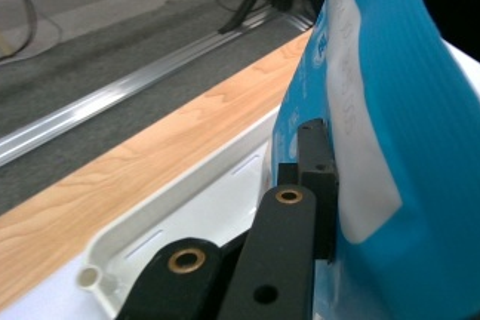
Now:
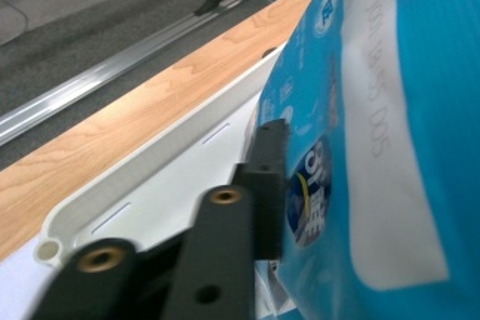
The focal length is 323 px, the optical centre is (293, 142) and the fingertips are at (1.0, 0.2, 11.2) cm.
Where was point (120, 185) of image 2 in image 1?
[154, 213]
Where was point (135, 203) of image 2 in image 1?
[167, 231]
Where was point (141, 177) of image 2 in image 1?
[173, 205]
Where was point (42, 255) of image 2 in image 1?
[82, 281]
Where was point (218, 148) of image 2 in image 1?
[246, 179]
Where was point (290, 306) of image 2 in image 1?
out of view
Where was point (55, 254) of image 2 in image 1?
[95, 280]
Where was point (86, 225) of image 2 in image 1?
[120, 251]
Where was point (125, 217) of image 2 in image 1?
[157, 243]
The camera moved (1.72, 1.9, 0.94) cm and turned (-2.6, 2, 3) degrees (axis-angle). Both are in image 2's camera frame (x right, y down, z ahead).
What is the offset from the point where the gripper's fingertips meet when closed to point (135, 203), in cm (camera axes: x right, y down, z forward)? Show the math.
Same point in image 1: (167, 231)
Lens distortion: small
With the camera's turn undone = (167, 231) rotated by (2.6, -2, -3) degrees = (160, 223)
Disparity in x = 160 − 135 = 25 px
Pixels from centre = 160 − 293 = -133 px
Depth = (focal length × move right − pixels from centre × move ahead) ÷ disparity = (323 × 1.72 − (-133) × 0.94) ÷ 25 = (555.56 − (-125.02)) ÷ 25 = 680.58 ÷ 25 = 27.2 cm
Right of the camera = (x − centre x) × depth ÷ focal length = (135 − 293) × 27.2 ÷ 323 = -13.3 cm
Down from the camera = (y − centre y) × depth ÷ focal length = (203 − 142) × 27.2 ÷ 323 = 5.1 cm
From the fingertips = (right, down, depth) − fingertips = (-13.3, 5.1, 27.2) − (1.0, 0.2, 11.2) = (-14.3, 4.9, 16.0) cm
If I closed now, would that point be between the fingertips? no
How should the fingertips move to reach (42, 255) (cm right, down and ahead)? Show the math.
Same point in image 1: (82, 281)
Lens distortion: small
With the camera's turn undone = (82, 281) rotated by (2.6, -2, -3) degrees = (77, 278)
Disparity in x = 77 − 42 = 35 px
Pixels from centre = 77 − 293 = -216 px
Depth = (focal length × move right − pixels from centre × move ahead) ÷ disparity = (323 × 1.72 − (-216) × 0.94) ÷ 35 = (555.56 − (-203.04)) ÷ 35 = 758.6 ÷ 35 = 21.7 cm
Right of the camera ≈ -17.1 cm
Down from the camera ≈ 7.7 cm
From the fingertips = (right, down, depth) − fingertips = (-17.1, 7.7, 21.7) − (1.0, 0.2, 11.2) = (-18.1, 7.5, 10.5) cm
If I closed now, would that point be between the fingertips? no
